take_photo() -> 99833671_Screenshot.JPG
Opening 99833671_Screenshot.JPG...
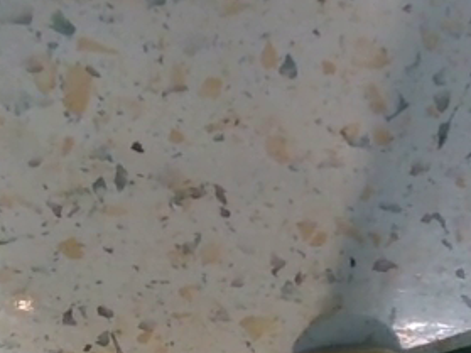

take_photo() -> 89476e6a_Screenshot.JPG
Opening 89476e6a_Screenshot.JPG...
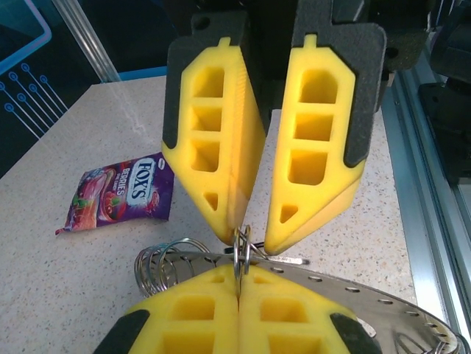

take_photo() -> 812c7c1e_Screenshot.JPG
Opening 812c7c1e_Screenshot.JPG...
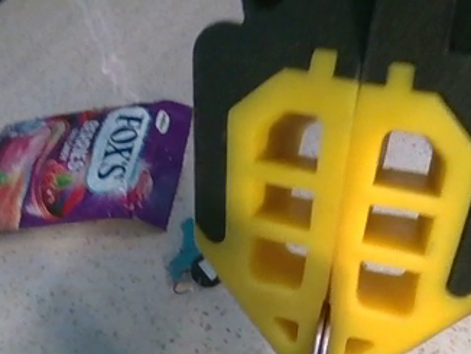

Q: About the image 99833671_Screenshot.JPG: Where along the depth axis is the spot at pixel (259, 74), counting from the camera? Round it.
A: Close to 3 inches.
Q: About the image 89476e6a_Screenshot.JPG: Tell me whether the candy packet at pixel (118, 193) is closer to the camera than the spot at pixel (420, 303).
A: no
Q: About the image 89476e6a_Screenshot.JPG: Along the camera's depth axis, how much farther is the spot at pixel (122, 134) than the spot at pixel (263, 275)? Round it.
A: Around 19 inches deeper.
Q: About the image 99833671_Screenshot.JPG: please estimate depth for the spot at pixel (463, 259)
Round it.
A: It's roughly 3 inches from the lens.
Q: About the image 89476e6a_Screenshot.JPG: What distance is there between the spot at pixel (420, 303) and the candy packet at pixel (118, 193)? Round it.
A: approx 15 inches
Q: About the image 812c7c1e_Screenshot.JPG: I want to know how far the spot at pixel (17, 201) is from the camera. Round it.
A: The depth is 15 inches.
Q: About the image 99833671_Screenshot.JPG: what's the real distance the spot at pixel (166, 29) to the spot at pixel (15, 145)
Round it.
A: That's roughly 1 inch.
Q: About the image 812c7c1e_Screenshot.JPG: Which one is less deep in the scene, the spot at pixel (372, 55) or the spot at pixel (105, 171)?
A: Closer: the spot at pixel (372, 55)
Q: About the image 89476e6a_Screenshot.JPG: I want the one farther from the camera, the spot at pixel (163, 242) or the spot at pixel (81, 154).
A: The spot at pixel (81, 154) is farther.
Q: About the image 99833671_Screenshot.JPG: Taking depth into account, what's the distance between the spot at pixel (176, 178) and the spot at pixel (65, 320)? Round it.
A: The distance is about 1 inch.
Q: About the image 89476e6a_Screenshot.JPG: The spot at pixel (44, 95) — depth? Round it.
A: Estimated at 26 inches.
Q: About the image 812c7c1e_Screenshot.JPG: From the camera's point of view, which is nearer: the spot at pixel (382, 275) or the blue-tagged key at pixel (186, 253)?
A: Pretty sure it's the spot at pixel (382, 275).
